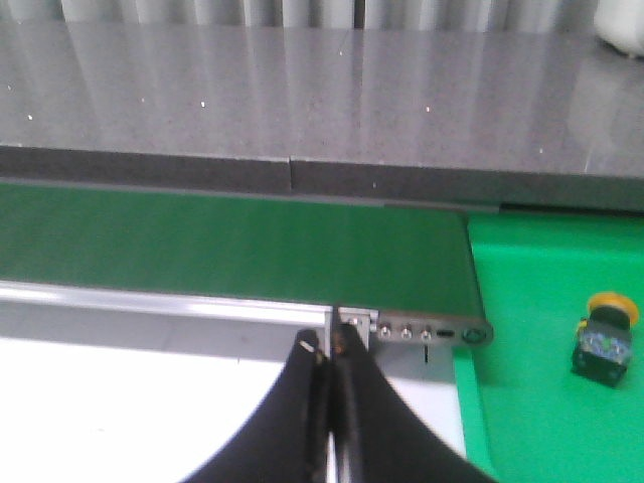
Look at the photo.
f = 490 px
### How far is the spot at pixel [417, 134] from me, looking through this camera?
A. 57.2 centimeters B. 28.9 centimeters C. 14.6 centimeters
A

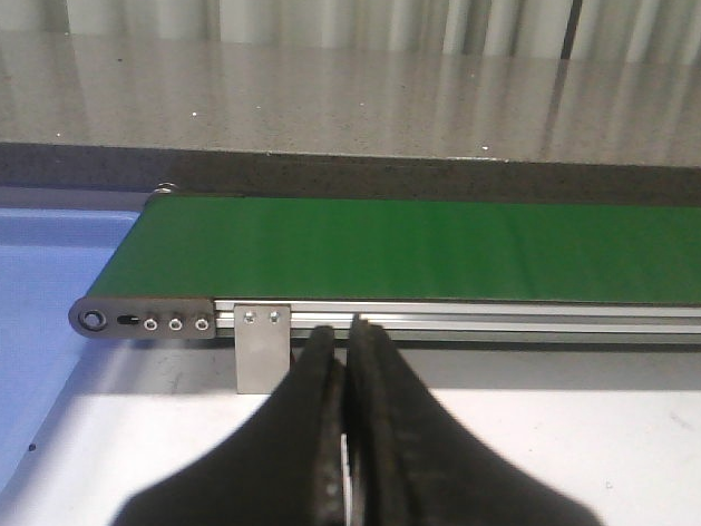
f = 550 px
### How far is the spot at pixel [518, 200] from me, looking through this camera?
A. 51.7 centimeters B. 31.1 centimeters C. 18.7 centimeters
A

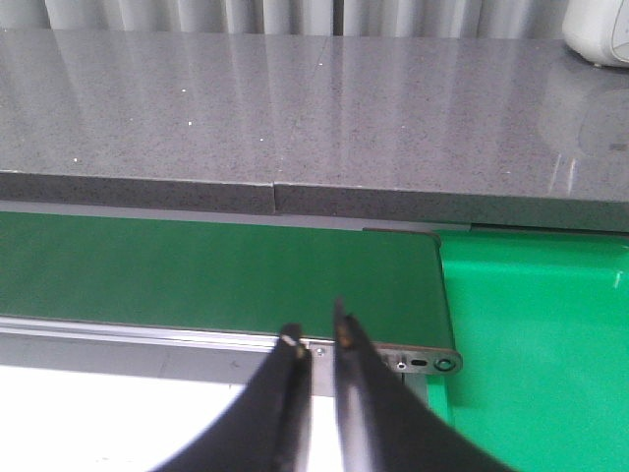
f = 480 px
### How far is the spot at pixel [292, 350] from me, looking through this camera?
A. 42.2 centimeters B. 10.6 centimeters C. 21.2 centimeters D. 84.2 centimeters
B

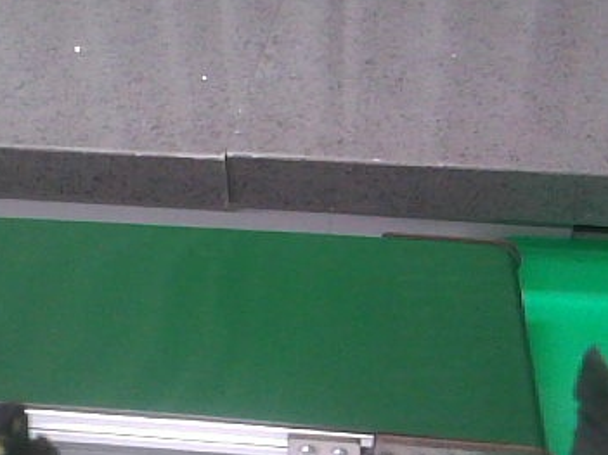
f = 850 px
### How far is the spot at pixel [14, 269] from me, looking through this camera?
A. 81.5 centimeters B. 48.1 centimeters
B

